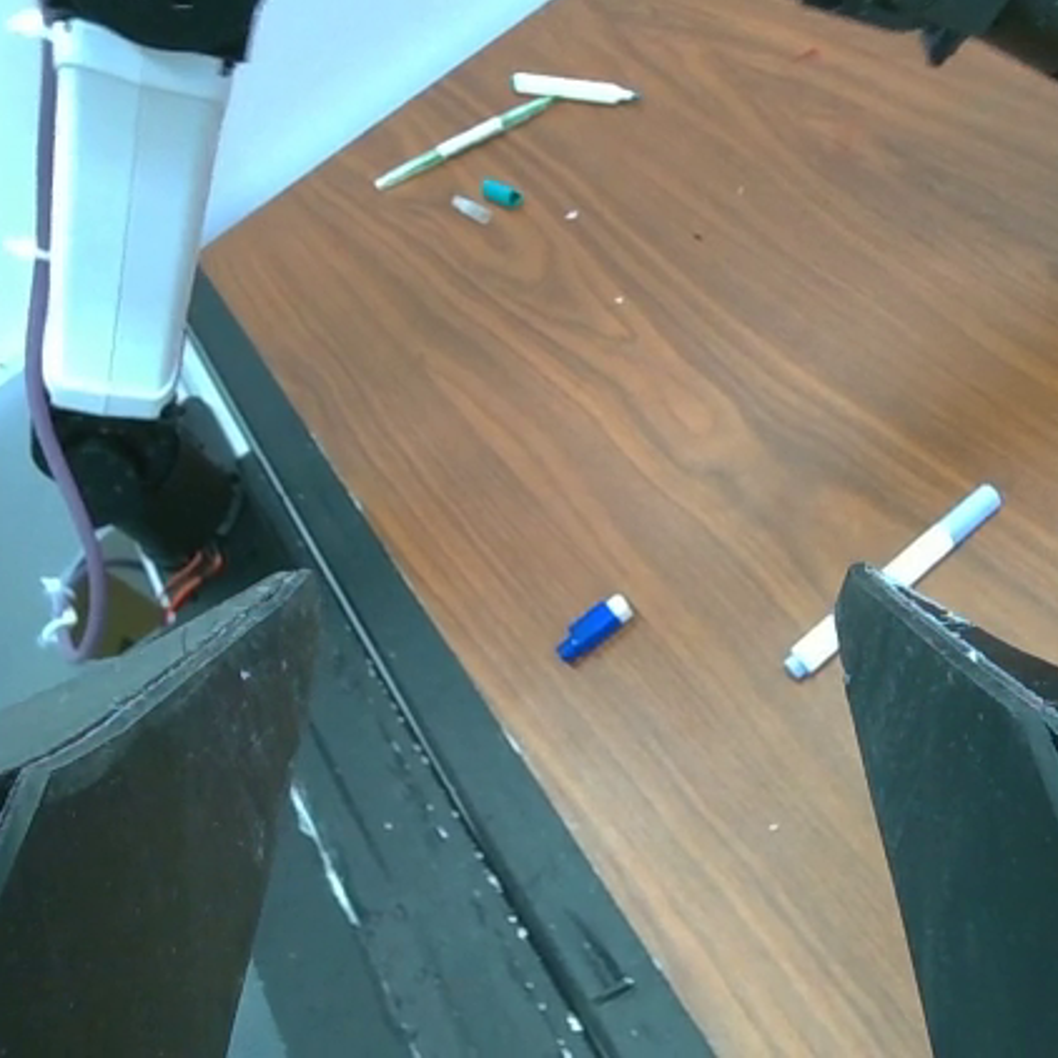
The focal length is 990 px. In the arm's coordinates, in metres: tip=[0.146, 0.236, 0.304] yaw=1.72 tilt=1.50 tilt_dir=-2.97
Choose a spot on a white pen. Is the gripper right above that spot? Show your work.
White pen: pixel (951, 520)
Spot straight below the gripper: (825, 937)
Error right in the image ≈ 0.080 m
Error up in the image ≈ 0.164 m
Image right, in the arm's axes = (cos(yaw), sin(yaw)) = (cos(1.72), sin(1.72)) = (-0.149, 0.989)
Image up, in the arm's axes = (-sin(yaw), cos(yaw)) = (-0.989, -0.149)
Move = error right · image right + error up · image up = 0.080 · (-0.149, 0.989) + 0.164 · (-0.989, -0.149) = (-0.174, 0.055) m
New position = tip + move = (0.146, 0.236) + (-0.174, 0.055) = (-0.028, 0.291) m
Length of the move = √((-0.174)² + 0.055²) = 0.182 m
Lined up (within 0.02 m)? 0.182 ≥ 0.02, so no
